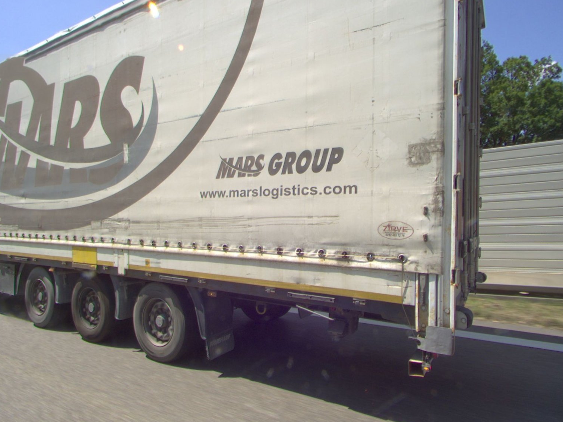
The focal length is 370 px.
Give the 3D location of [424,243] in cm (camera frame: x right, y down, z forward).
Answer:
(97, 21, 251)

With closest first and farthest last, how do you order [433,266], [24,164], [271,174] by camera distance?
[433,266], [271,174], [24,164]

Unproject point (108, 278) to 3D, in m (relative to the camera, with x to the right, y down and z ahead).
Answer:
(-2.12, 0.79, 4.43)

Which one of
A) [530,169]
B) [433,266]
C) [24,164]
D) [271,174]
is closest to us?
[433,266]

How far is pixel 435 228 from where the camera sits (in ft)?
8.12

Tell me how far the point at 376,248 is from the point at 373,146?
0.72 metres

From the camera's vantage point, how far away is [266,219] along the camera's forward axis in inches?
125

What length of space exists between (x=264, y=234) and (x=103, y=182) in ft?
7.95

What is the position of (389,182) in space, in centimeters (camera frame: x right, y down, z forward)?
(77, -20, 266)

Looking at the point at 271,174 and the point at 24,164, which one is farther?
the point at 24,164

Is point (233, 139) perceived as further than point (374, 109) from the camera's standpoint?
Yes

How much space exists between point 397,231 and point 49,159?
485 centimetres

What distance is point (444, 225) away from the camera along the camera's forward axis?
8.06 ft

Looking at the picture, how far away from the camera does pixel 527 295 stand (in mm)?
7180

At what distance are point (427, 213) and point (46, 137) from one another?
16.8 ft

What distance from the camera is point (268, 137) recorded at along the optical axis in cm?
318

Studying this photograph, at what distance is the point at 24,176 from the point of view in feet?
17.8

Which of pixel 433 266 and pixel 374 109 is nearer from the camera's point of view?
pixel 433 266

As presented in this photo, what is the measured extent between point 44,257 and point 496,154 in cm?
563

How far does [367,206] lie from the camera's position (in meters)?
2.72

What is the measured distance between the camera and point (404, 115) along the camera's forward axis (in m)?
2.61

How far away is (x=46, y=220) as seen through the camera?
5.03 m

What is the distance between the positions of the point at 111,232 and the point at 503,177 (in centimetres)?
396
